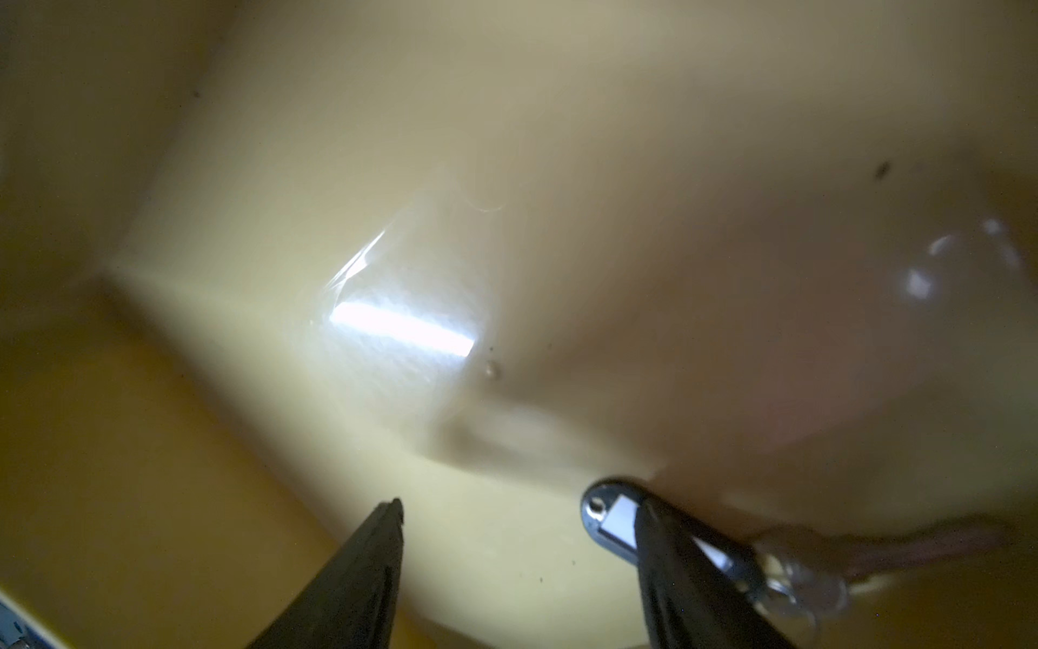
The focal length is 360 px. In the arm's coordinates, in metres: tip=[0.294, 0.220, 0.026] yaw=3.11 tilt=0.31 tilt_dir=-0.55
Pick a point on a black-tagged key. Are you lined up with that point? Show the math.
Black-tagged key: at (610, 521)
Spot straight below the gripper: (527, 486)
Offset right in the picture: about 0.024 m
Offset up in the picture: about -0.003 m
Picture right, in the arm's axes = (cos(yaw), sin(yaw)) = (cos(3.11), sin(3.11)) = (-1.000, 0.032)
Picture up, in the arm's axes = (-sin(yaw), cos(yaw)) = (-0.032, -1.000)
Move = offset right * picture right + offset up * picture up = 0.024 * (-1.000, 0.032) + (-0.003) * (-0.032, -1.000) = (-0.024, 0.004) m
Target = tip + move = (0.294, 0.220) + (-0.024, 0.004) = (0.270, 0.224) m
Distance to move = sqrt((-0.024)^2 + 0.004^2) = 0.024 m
Lined up (within 0.02 m)? 0.024 >= 0.02, so no
